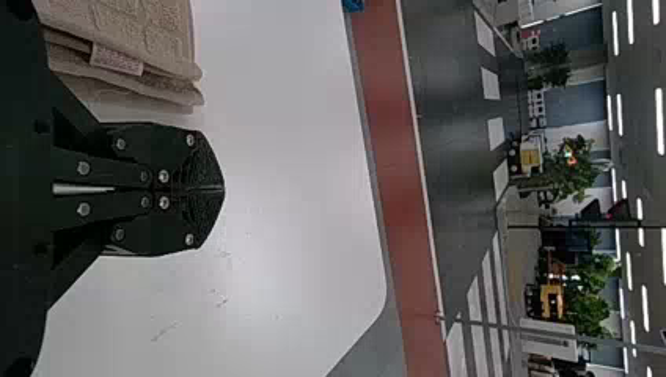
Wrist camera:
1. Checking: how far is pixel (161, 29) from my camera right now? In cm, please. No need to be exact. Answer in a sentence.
From the lens, pixel (161, 29) is about 22 centimetres away.
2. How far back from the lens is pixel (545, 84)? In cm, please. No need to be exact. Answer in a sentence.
The estimated depth of pixel (545, 84) from the camera is 1142 centimetres.
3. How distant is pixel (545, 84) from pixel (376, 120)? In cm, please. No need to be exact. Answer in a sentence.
A straight line from pixel (376, 120) to pixel (545, 84) would be 1169 centimetres long.
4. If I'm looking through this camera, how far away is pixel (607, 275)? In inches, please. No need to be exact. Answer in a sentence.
The z-distance from the camera to pixel (607, 275) is 416 inches.
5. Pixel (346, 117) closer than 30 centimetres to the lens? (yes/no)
No.
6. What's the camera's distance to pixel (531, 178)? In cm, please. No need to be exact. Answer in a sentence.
The distance from the camera to pixel (531, 178) is 790 centimetres.
